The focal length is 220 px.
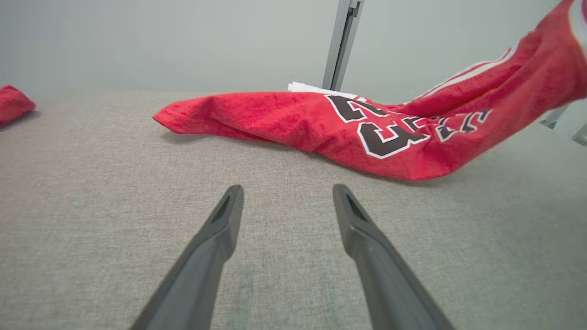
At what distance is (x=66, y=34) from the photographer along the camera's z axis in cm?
47.5

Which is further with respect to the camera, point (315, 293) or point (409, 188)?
point (409, 188)

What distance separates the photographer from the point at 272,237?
16.1 cm

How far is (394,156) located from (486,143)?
77mm

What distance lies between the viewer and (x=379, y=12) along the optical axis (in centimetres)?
58.2

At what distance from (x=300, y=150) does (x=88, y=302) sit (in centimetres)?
19.9

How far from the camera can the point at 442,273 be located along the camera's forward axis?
0.523 ft

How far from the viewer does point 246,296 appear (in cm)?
13.2

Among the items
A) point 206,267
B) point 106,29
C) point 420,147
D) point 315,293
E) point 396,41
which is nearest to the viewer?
point 206,267

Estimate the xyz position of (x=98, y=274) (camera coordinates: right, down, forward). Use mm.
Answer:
(-118, 60, 130)

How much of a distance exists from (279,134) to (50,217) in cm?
19.2

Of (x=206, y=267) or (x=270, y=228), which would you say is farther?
(x=270, y=228)

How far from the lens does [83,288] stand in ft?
0.40

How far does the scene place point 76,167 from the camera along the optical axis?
0.19 metres

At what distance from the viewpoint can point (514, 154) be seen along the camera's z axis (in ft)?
1.04

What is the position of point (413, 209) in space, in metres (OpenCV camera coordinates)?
(0.107, 0.031, 0.199)

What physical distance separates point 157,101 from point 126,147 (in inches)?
4.87

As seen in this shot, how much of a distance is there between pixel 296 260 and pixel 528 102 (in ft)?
0.72

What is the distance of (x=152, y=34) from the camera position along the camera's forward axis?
51.3 centimetres

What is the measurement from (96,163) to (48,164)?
4.3cm

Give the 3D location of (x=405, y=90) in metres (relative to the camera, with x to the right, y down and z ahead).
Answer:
(0.376, -0.286, 0.743)

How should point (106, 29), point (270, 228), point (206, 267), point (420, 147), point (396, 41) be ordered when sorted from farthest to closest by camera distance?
point (396, 41)
point (106, 29)
point (420, 147)
point (270, 228)
point (206, 267)

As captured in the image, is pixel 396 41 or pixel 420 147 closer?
pixel 420 147
